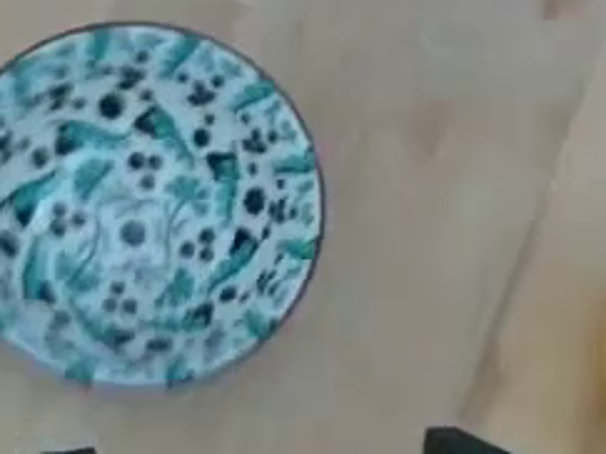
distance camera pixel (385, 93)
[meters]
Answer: 0.340 m.
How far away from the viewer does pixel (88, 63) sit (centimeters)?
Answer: 27.1 cm.
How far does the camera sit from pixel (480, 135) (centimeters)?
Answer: 34.3 cm.
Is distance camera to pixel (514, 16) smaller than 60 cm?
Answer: Yes.
